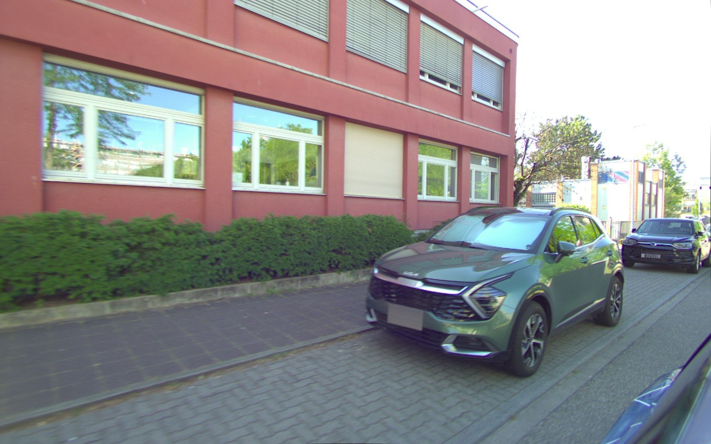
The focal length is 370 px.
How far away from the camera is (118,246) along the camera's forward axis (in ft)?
16.4

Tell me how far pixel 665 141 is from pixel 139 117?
7200 centimetres

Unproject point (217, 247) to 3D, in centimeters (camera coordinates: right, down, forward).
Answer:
(-209, 45, 575)

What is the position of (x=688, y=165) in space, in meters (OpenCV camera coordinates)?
(49.65, -7.36, 54.00)

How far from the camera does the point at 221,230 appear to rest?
624cm

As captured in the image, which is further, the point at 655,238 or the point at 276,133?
the point at 655,238

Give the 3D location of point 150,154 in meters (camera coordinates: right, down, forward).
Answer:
(-6.33, -1.92, 11.60)

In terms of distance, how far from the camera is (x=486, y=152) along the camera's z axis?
47.4 ft

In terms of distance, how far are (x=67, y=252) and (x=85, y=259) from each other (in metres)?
0.20

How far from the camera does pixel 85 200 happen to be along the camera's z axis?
6.08 meters

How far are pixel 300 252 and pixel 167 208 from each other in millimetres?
2659

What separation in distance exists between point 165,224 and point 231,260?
3.62ft

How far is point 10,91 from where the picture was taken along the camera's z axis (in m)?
5.39

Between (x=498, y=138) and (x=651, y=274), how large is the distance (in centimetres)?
666

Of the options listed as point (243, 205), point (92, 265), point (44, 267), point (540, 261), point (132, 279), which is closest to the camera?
point (540, 261)

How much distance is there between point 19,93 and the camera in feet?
17.9

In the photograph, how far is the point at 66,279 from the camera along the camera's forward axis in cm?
451

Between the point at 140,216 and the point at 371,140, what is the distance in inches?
243

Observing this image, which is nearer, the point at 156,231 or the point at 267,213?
the point at 156,231

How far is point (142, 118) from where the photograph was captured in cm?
675

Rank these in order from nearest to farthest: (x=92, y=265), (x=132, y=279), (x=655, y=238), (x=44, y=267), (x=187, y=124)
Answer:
(x=44, y=267) → (x=92, y=265) → (x=132, y=279) → (x=187, y=124) → (x=655, y=238)

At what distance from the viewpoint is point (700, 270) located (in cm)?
1079

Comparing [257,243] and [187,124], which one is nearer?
[257,243]
